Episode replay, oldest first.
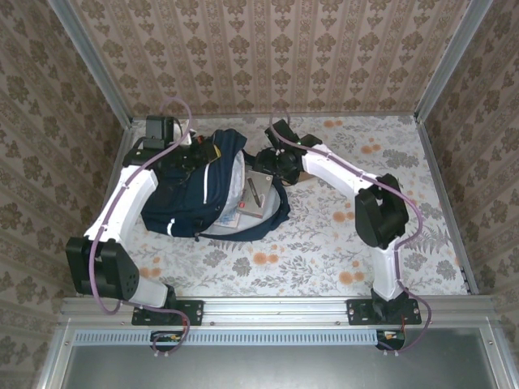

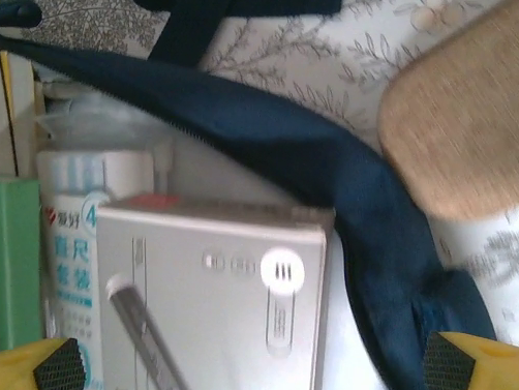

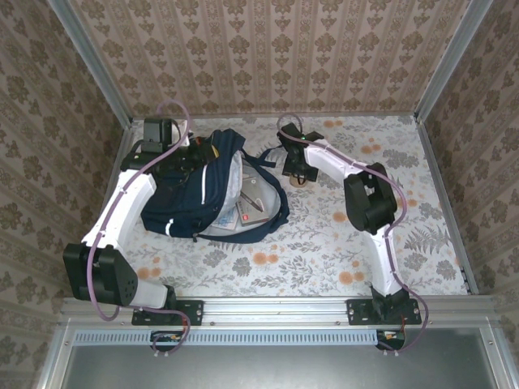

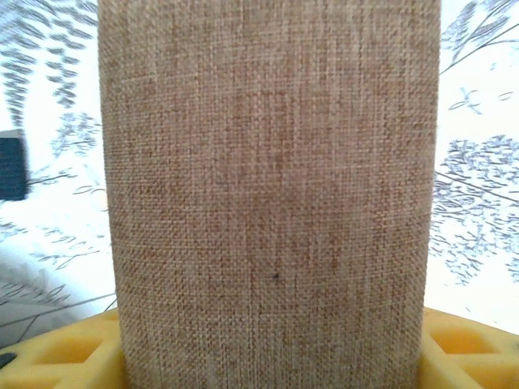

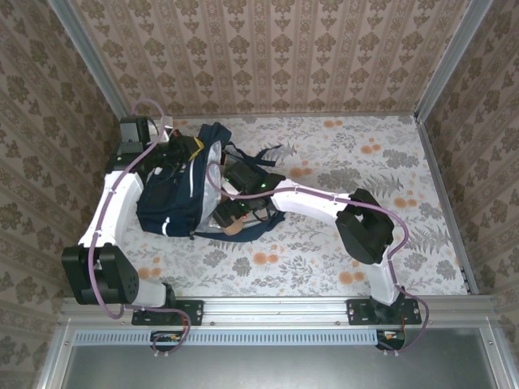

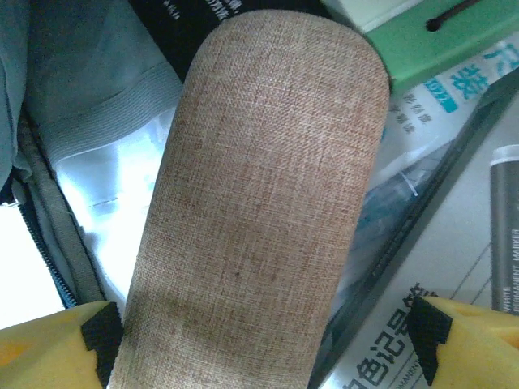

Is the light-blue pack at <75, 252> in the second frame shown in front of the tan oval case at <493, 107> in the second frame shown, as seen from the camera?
no
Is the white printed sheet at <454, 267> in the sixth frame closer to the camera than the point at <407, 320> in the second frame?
yes
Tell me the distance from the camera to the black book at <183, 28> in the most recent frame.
about 12.4 centimetres
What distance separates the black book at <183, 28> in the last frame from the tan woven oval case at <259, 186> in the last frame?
about 8.0 centimetres
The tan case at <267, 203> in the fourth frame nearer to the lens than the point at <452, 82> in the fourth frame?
yes
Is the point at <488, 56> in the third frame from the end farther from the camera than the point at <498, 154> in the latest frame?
yes
